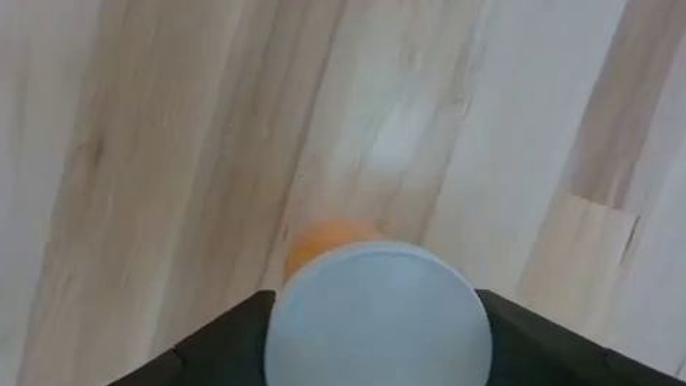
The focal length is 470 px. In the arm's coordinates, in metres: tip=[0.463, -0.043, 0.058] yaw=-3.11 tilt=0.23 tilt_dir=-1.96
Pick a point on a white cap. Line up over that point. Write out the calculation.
White cap: pixel (376, 362)
Spot straight below the gripper: (372, 307)
Offset right in the picture ≈ -0.003 m
Offset up in the picture ≈ -0.005 m
Picture right, in the arm's axes = (cos(yaw), sin(yaw)) = (cos(-3.11), sin(-3.11)) = (-1.000, -0.032)
Picture up, in the arm's axes = (-sin(yaw), cos(yaw)) = (0.032, -1.000)
Move = offset right · picture right + offset up · picture up = -0.003 · (-1.000, -0.032) + (-0.005) · (0.032, -1.000) = (0.003, 0.005) m
Goal = tip + move = (0.463, -0.043) + (0.003, 0.005) = (0.466, -0.038) m
Length of the move = √(0.003² + 0.005²) = 0.006 m
Lined up already (within 0.02 m)? 0.006 < 0.02, so yes
